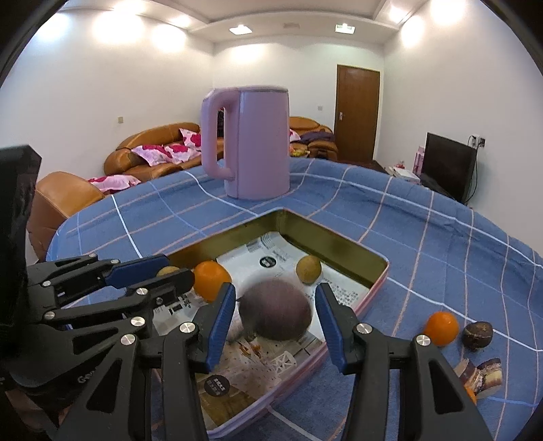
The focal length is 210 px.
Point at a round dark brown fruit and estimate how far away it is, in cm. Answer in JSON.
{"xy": [274, 310], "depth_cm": 10.2}
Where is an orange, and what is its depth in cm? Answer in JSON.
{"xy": [210, 274], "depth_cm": 17.7}
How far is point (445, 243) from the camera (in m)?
0.247
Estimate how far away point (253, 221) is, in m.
0.234
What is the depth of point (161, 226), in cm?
29.9
